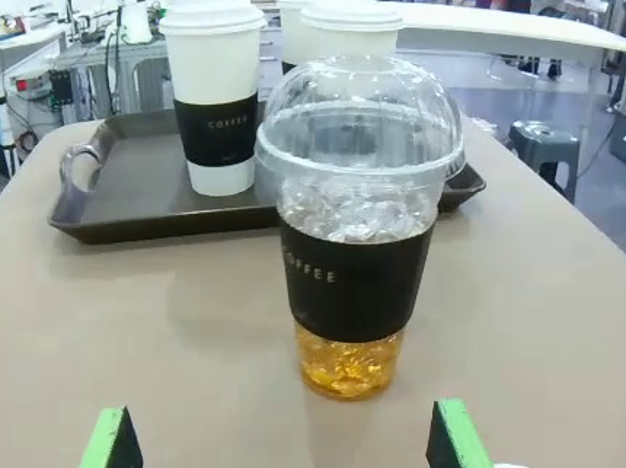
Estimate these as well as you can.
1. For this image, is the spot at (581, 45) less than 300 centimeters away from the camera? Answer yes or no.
yes
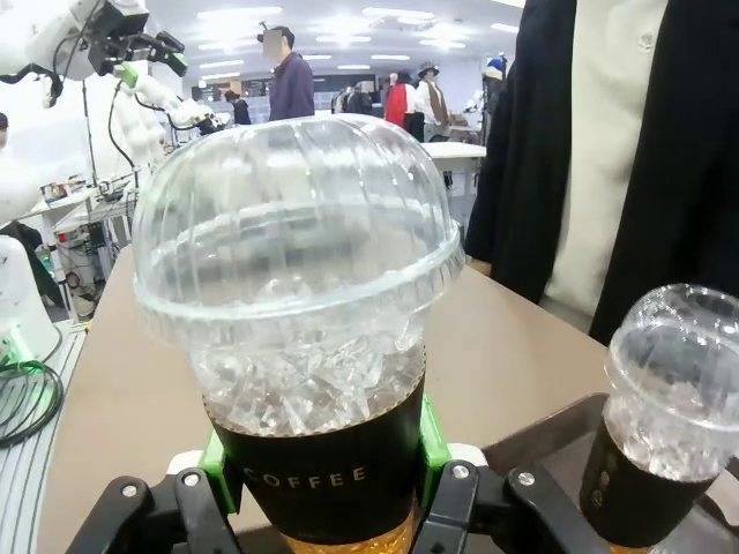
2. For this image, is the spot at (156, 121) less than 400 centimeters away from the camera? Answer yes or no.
yes
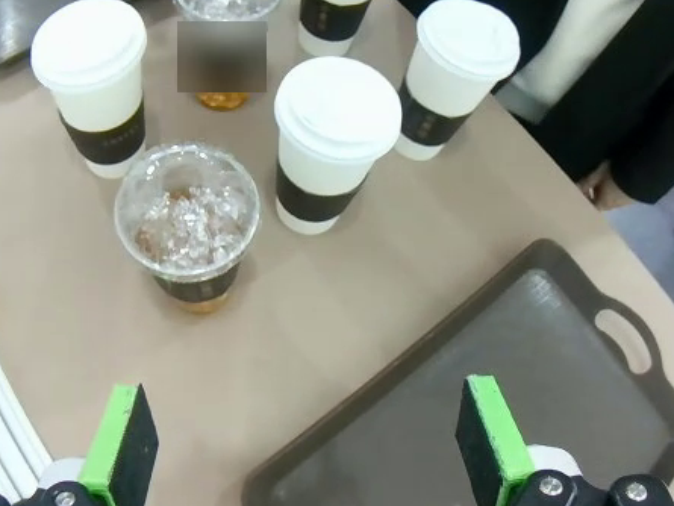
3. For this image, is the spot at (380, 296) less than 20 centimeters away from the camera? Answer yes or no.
no
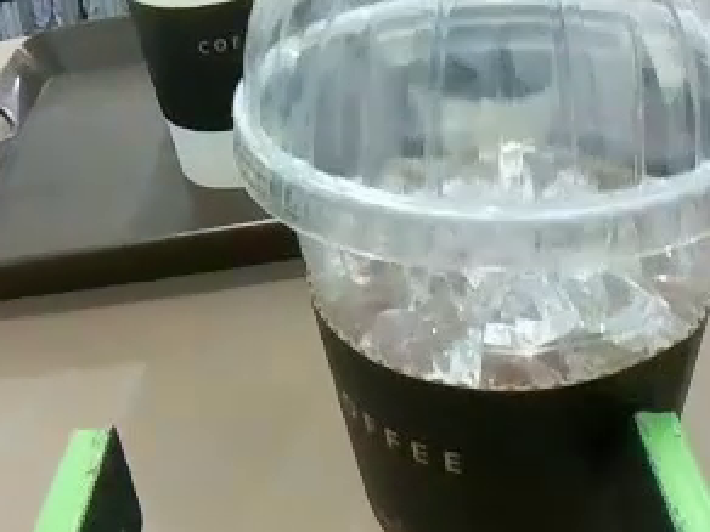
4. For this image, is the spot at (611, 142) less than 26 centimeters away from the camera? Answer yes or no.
yes
